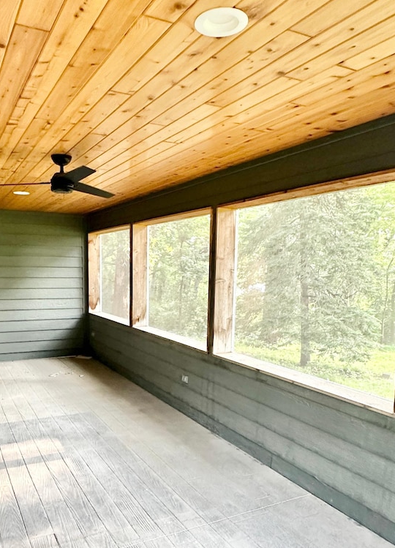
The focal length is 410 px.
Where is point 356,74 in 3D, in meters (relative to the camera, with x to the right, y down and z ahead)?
(0.69, -0.87, 1.81)

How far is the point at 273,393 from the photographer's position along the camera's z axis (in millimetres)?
3132

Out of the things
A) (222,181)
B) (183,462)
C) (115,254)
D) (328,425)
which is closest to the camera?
(328,425)

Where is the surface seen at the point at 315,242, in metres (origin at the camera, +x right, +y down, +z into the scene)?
(1.81, -0.48, 6.30)

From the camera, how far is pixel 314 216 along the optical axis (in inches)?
249

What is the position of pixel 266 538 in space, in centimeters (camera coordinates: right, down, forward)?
(40, 152, 230)

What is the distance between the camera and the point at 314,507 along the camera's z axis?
2634 millimetres

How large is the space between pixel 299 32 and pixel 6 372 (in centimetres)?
587

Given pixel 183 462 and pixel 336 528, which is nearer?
pixel 336 528

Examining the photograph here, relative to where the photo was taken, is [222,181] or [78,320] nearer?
[222,181]

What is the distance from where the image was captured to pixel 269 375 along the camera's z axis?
125 inches

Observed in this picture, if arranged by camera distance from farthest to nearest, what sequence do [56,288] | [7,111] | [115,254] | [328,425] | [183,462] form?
[115,254] → [56,288] → [183,462] → [328,425] → [7,111]

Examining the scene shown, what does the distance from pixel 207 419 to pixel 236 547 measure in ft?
5.58

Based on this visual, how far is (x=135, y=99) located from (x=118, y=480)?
99.9 inches

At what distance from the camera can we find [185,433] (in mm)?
3773

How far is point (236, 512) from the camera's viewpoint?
2547mm

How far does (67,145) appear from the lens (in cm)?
293

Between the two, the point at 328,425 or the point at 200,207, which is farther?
the point at 200,207

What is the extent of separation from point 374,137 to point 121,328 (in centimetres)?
432

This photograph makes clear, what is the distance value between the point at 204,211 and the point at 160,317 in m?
5.07

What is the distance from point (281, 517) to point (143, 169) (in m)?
2.92

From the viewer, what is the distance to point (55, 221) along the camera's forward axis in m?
6.87

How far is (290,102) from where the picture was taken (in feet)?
7.06
